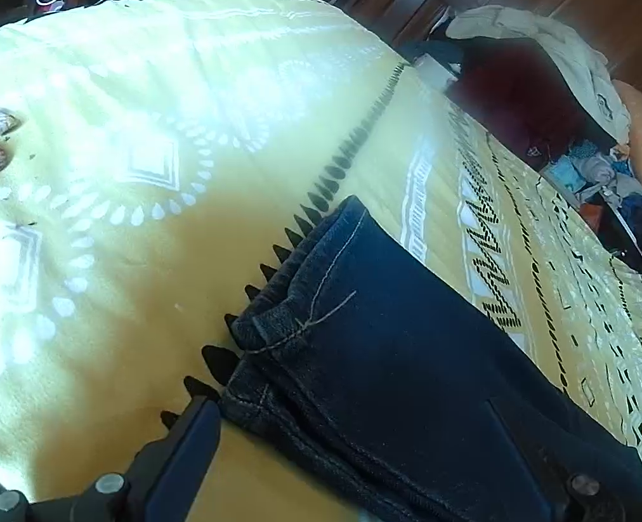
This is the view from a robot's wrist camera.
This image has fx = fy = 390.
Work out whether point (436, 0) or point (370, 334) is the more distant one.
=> point (436, 0)
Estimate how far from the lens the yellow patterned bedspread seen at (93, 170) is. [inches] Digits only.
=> 6.2
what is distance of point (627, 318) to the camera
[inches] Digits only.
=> 37.2
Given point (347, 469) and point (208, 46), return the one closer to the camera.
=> point (347, 469)
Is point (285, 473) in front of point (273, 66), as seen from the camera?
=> Yes
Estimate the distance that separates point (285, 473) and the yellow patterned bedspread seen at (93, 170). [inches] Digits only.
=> 6.1
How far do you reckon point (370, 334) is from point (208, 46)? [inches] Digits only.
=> 12.2
